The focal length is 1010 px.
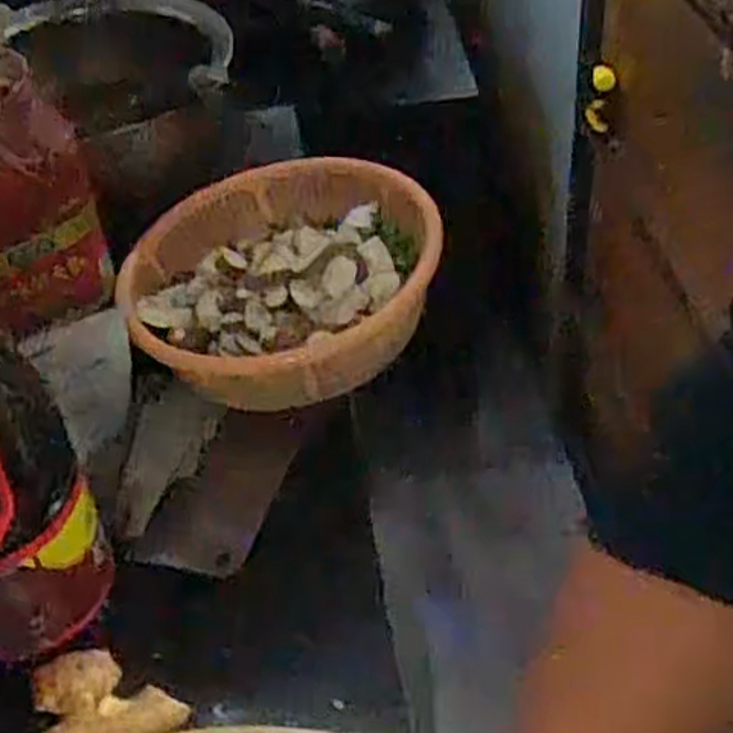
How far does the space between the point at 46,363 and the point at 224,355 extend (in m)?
0.12

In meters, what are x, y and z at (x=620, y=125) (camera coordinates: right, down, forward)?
(0.315, -0.300, 1.261)

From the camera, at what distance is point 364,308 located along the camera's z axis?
711mm

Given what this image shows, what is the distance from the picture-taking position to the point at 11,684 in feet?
1.96

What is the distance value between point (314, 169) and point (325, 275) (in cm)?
15.2

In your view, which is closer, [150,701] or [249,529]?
[150,701]

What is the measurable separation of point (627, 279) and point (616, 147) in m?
0.17

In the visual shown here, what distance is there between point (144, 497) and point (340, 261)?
216 mm

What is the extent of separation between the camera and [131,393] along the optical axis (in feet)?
2.34

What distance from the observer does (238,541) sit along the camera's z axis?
2.289 feet

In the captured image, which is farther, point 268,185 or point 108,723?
point 268,185

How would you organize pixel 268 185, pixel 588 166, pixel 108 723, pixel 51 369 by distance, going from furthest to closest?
pixel 588 166, pixel 268 185, pixel 51 369, pixel 108 723

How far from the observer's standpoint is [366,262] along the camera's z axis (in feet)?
2.42

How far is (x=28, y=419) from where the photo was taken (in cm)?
56.9

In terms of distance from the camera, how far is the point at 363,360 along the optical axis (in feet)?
2.33

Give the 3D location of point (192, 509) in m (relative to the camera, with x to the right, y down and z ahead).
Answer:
(-0.121, 0.099, 0.707)

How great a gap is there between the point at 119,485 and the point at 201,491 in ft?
0.19

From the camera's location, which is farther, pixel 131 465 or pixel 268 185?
pixel 268 185

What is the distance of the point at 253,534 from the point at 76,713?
6.46 inches

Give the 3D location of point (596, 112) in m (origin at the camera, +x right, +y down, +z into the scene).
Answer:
(0.279, -0.310, 1.232)

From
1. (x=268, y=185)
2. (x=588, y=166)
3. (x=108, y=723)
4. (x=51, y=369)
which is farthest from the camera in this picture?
(x=588, y=166)

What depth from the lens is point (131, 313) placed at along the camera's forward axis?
734 mm

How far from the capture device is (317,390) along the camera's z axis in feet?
2.36
